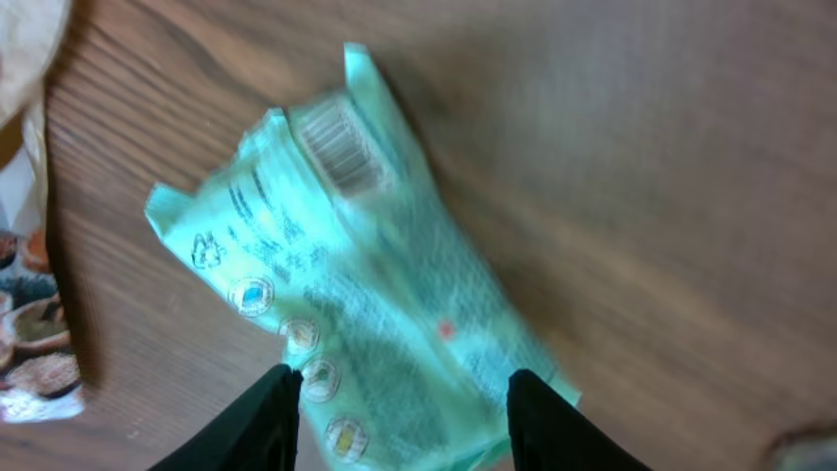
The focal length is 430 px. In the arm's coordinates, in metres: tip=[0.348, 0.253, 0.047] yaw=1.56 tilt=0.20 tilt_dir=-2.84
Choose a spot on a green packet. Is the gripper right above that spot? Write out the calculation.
Green packet: pixel (379, 288)
Spot straight below the gripper: (421, 327)
Error right in the picture ≈ -0.012 m
Error up in the picture ≈ 0.012 m
Picture right, in the arm's axes = (cos(yaw), sin(yaw)) = (cos(1.56), sin(1.56)) = (0.011, 1.000)
Picture up, in the arm's axes = (-sin(yaw), cos(yaw)) = (-1.000, 0.011)
Move = error right × picture right + error up × picture up = -0.012 × (0.011, 1.000) + 0.012 × (-1.000, 0.011) = (-0.012, -0.012) m
Goal = tip + move = (0.348, 0.253) + (-0.012, -0.012) = (0.336, 0.241) m
Length of the move = √((-0.012)² + (-0.012)²) = 0.017 m
Lined up (within 0.02 m)? 0.017 < 0.02, so yes
